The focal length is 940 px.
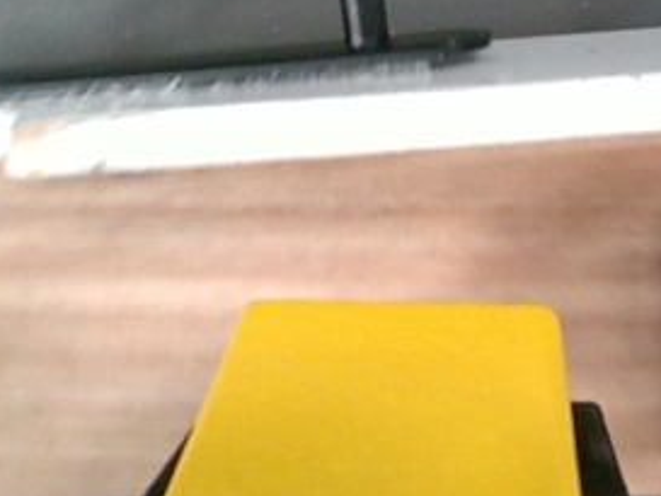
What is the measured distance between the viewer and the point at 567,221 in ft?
0.726

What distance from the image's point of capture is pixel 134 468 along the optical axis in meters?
0.258

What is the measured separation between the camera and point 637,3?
0.305 m

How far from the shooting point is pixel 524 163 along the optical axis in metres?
0.218

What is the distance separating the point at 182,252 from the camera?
23.9 cm

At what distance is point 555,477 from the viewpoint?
119 mm

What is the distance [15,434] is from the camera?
0.262 metres

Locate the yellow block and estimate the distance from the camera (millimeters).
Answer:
(374, 482), 120 millimeters

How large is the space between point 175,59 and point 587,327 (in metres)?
0.183

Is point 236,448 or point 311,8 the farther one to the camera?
point 311,8

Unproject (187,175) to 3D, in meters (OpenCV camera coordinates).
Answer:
(-0.034, -0.018, 0.233)

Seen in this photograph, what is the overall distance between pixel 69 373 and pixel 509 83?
15.4 centimetres

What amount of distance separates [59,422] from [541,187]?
0.455ft

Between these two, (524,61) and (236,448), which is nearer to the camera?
(236,448)

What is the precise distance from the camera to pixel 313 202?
22.9cm

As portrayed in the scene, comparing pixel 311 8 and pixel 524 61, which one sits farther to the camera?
pixel 311 8

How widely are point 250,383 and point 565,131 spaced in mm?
61

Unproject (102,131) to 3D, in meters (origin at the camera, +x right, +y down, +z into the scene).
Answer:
(-0.036, -0.019, 0.155)
